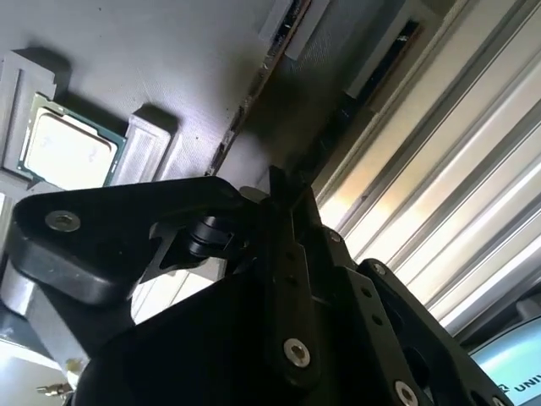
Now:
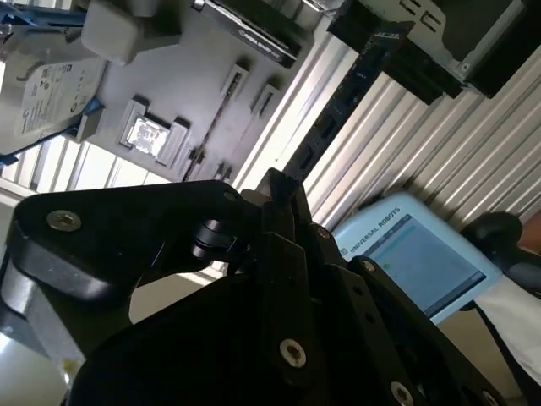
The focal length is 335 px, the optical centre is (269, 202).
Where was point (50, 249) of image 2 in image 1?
on the gripper
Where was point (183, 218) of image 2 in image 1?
on the gripper
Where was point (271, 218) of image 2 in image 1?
on the gripper
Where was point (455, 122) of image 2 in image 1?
out of view
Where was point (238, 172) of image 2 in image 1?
hidden
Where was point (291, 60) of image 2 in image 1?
out of view
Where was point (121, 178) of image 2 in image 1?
hidden
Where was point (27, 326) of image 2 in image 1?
on the gripper
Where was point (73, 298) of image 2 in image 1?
on the gripper
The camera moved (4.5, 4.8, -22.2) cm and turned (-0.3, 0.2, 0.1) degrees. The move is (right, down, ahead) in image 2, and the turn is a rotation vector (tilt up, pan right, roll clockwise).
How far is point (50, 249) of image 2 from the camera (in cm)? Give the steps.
Match in image 1: it moves with the camera, so can't triangulate
Depth: about 6.6 cm
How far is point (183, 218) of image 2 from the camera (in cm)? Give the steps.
Match in image 1: it moves with the camera, so can't triangulate
Depth: about 9.6 cm
